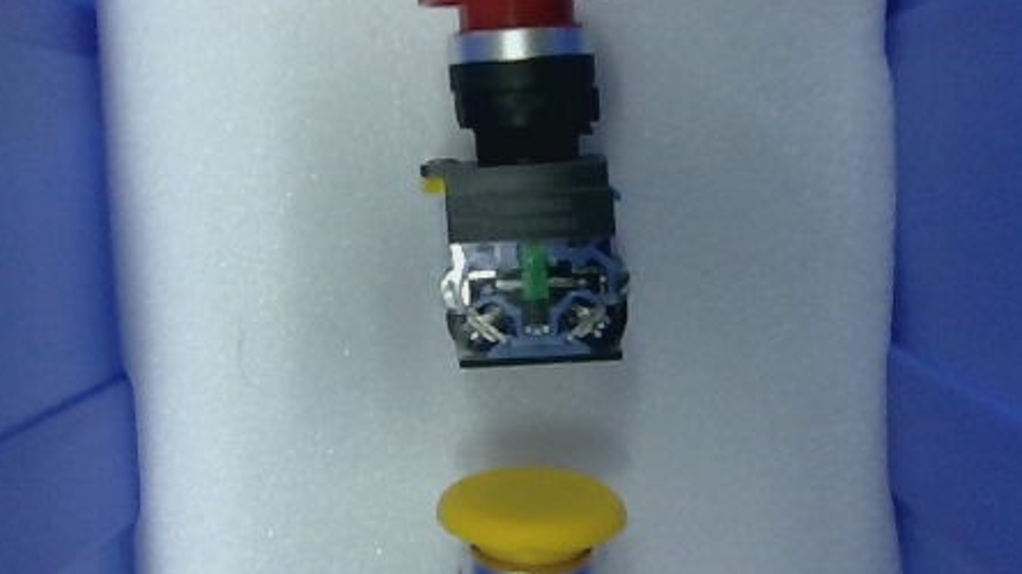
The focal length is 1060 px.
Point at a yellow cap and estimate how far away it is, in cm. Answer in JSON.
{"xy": [531, 517], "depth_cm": 21.1}
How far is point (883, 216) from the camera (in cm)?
22.7
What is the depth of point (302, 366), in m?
0.237
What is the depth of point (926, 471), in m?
0.211
